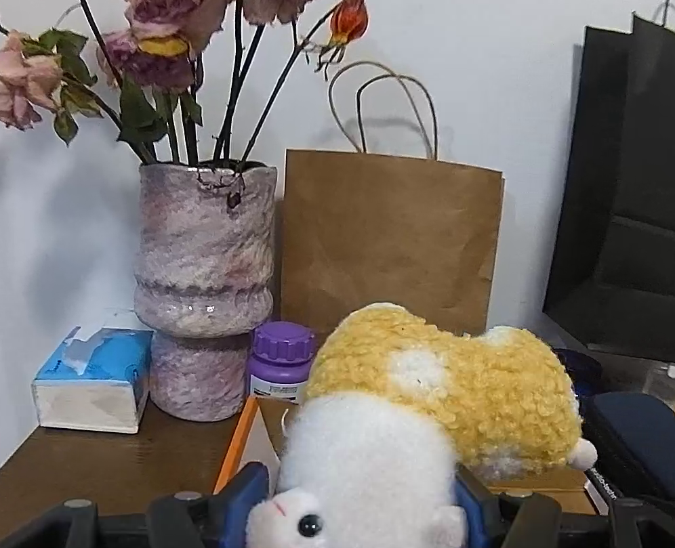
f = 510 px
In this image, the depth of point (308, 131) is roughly 49.7cm.
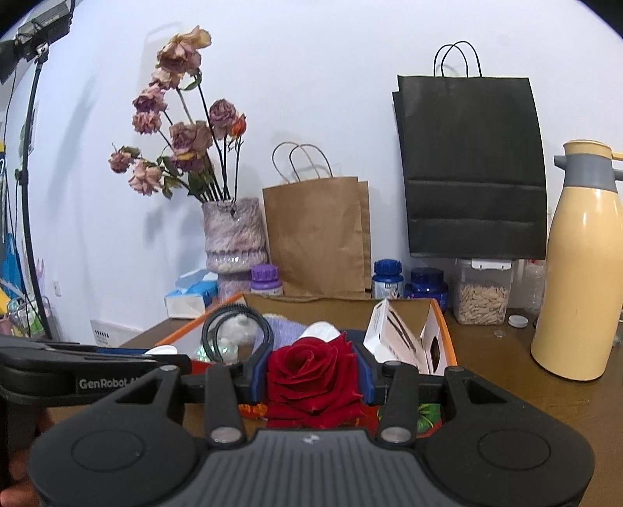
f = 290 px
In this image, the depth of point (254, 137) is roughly 59.2cm.
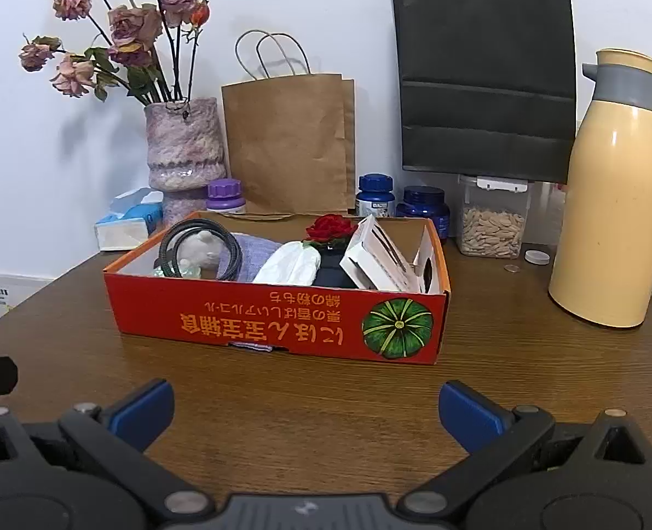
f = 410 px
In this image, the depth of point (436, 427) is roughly 26.7cm.
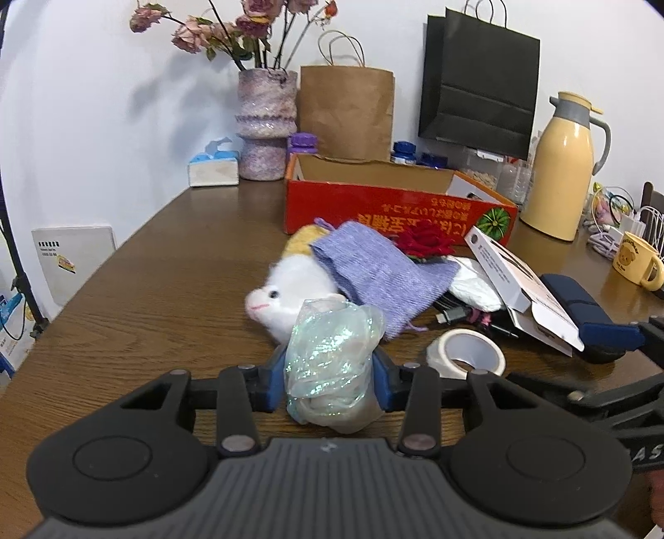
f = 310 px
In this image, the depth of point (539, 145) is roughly 48.7cm.
